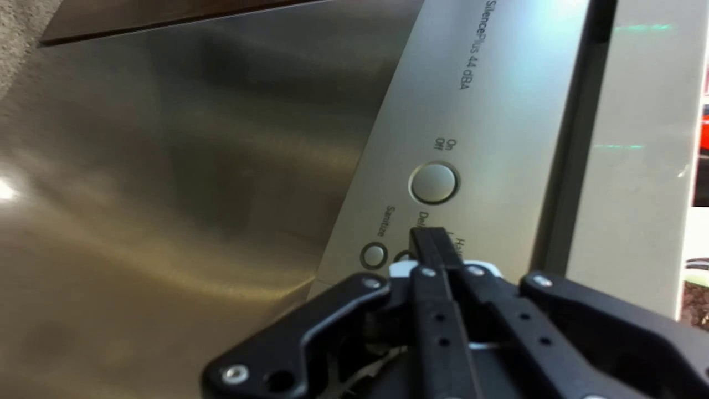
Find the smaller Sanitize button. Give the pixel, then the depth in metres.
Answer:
(374, 255), 0.180 metres

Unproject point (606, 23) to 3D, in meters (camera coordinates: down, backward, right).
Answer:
(-0.090, -0.204, 0.125)

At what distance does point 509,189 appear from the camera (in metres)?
0.176

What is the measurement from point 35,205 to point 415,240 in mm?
458

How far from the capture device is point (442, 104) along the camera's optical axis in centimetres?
20.2

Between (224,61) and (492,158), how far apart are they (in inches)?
10.06

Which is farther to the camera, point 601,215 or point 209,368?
point 601,215

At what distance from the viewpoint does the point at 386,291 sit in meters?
0.118

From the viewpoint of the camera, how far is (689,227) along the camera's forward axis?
157mm

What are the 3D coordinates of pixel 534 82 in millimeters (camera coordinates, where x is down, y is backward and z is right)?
(-57, -193, 84)

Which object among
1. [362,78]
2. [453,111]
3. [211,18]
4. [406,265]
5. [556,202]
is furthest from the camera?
[211,18]

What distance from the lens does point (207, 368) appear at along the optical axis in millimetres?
87

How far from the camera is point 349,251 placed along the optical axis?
0.186m

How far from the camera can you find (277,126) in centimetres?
28.4

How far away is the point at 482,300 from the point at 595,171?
104mm

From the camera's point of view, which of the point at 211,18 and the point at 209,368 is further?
the point at 211,18

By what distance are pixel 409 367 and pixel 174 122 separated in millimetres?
330

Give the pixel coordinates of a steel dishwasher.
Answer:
(221, 194)

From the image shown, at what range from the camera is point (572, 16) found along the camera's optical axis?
0.666 ft
